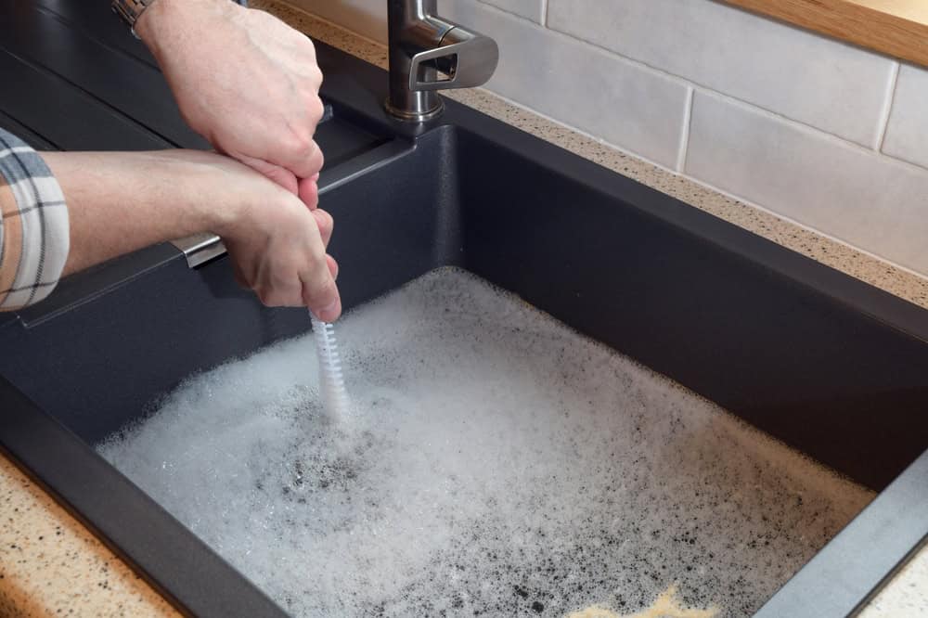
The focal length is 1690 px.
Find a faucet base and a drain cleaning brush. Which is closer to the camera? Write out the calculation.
Faucet base: pixel (414, 114), depth ≈ 152.1 cm
Drain cleaning brush: pixel (329, 369), depth ≈ 137.7 cm
Compare the depths: 137.7 < 152.1
Answer: drain cleaning brush
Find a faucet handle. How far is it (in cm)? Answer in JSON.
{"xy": [457, 61], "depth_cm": 142.1}
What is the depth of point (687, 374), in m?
1.408
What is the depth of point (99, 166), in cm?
114.4
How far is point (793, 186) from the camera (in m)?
1.385
